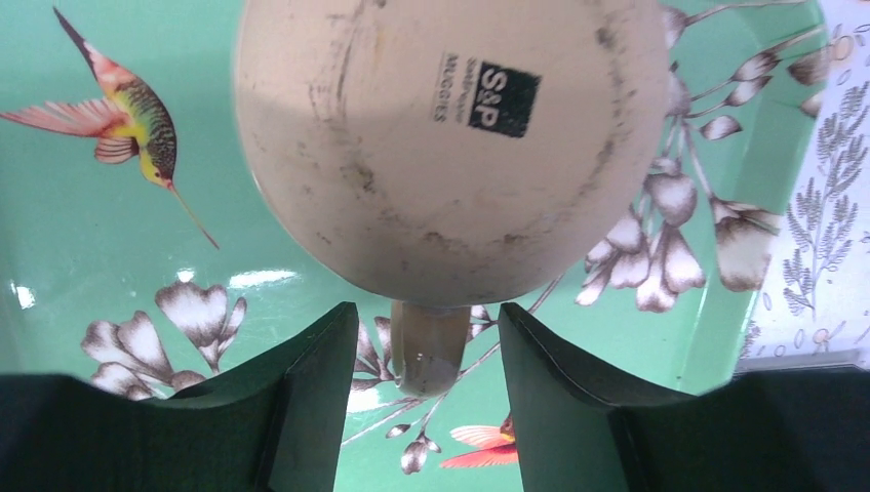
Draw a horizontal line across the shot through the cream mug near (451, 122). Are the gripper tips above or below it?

below

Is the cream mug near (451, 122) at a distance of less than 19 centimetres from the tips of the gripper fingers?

yes

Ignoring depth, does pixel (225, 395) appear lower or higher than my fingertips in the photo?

lower

